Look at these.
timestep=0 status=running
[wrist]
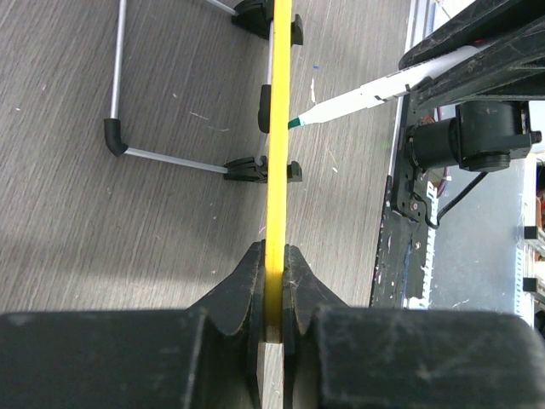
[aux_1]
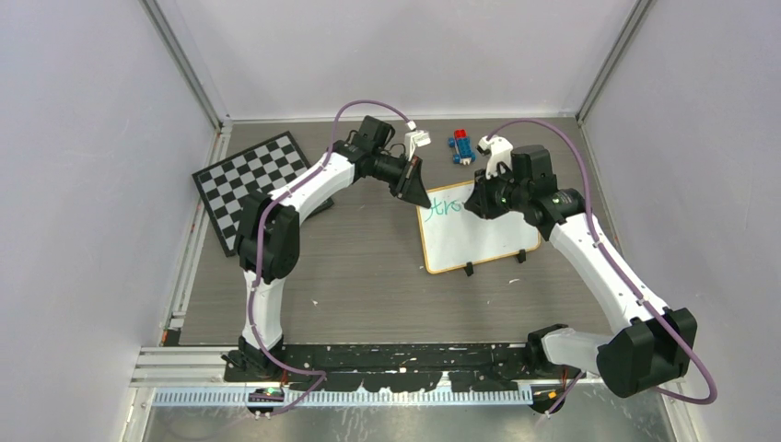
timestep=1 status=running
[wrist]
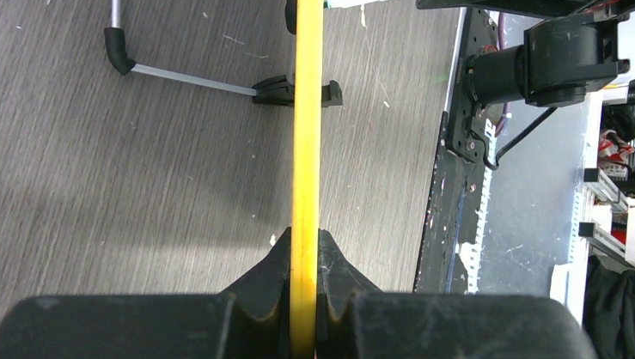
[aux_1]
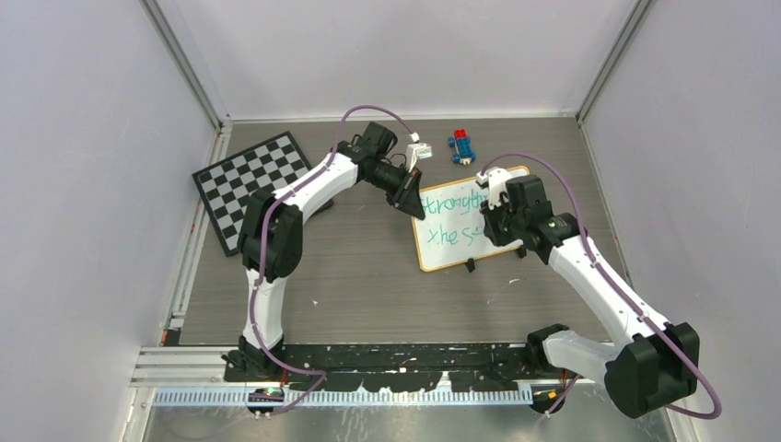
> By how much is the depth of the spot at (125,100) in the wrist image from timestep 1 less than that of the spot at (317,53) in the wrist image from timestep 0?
18.9cm
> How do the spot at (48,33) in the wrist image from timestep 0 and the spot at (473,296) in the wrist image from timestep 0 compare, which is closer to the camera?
the spot at (48,33) in the wrist image from timestep 0
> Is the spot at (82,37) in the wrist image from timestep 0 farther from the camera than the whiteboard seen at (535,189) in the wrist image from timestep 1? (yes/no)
no
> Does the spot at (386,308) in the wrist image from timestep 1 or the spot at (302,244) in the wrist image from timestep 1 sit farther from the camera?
the spot at (302,244) in the wrist image from timestep 1
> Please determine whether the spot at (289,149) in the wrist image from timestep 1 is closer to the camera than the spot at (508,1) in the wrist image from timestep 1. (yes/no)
no
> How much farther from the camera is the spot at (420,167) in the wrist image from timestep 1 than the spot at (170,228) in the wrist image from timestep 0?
13.0cm
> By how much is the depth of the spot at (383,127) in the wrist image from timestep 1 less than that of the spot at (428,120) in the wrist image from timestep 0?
16.6cm
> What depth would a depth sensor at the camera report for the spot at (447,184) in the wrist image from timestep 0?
~58.3cm
